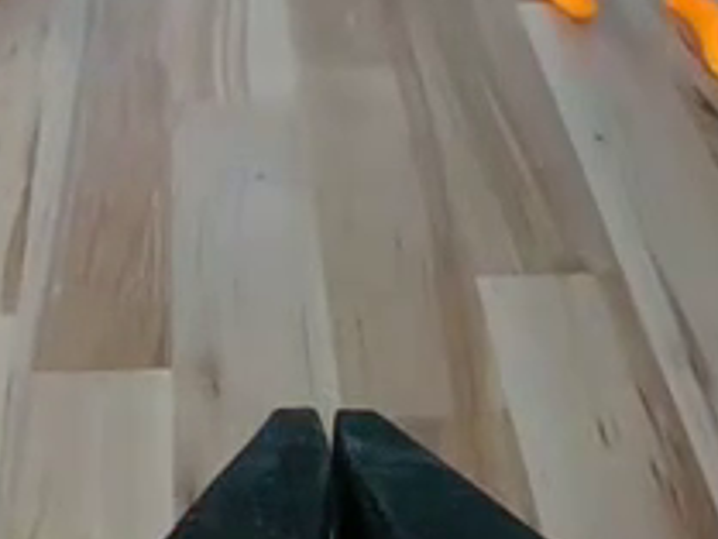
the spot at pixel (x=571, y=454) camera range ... 28.5 cm
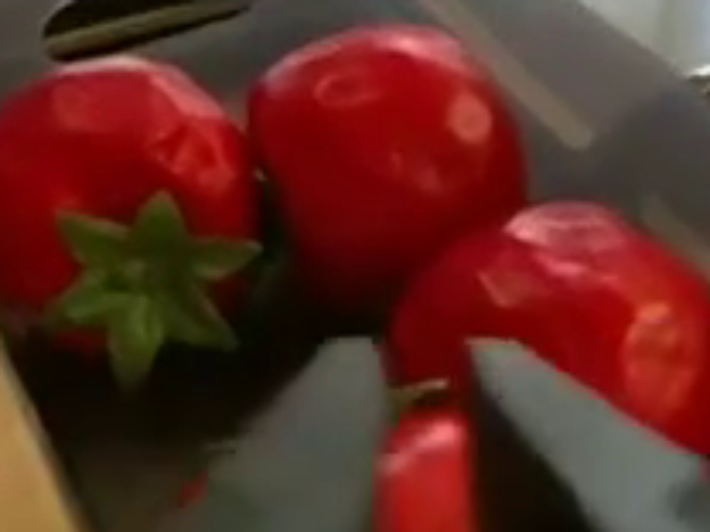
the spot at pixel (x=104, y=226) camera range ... 22.3 cm
